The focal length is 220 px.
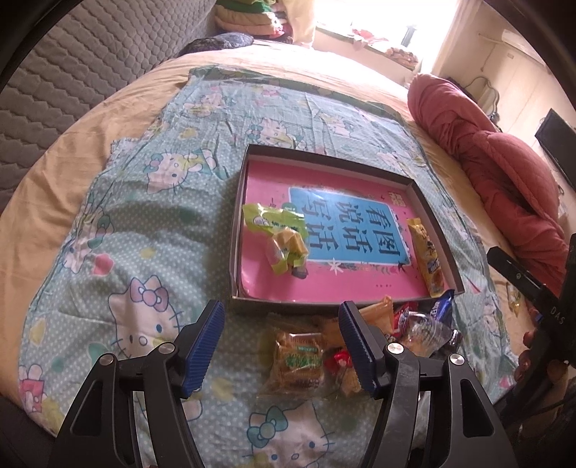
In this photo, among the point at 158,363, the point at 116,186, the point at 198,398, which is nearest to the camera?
the point at 158,363

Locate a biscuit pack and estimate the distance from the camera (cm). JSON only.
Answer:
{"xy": [296, 356], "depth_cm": 15.6}

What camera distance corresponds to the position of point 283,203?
278 mm

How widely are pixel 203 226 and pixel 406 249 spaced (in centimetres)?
27.0

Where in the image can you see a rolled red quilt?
(496, 162)

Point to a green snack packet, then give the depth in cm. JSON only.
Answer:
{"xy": [275, 234], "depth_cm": 22.5}

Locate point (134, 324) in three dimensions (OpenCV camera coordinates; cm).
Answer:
(-12.4, 6.5, 14.7)

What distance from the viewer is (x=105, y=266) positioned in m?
0.168

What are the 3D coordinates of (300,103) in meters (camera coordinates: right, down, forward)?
(0.041, -0.351, 0.464)

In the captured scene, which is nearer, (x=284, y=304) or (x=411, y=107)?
(x=284, y=304)

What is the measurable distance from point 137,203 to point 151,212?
0.077 ft

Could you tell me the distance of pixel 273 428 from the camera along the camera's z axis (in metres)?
0.137

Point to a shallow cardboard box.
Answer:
[237, 230]

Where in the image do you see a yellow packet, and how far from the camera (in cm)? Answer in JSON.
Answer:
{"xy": [426, 259], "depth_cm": 25.3}

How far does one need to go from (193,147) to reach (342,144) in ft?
0.933

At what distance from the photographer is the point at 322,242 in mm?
256

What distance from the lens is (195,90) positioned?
409mm

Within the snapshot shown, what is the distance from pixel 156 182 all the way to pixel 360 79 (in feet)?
3.580

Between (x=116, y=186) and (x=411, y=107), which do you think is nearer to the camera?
(x=116, y=186)

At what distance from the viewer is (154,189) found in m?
0.234

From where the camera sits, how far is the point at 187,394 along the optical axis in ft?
0.195

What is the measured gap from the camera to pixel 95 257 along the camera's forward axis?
0.569 ft
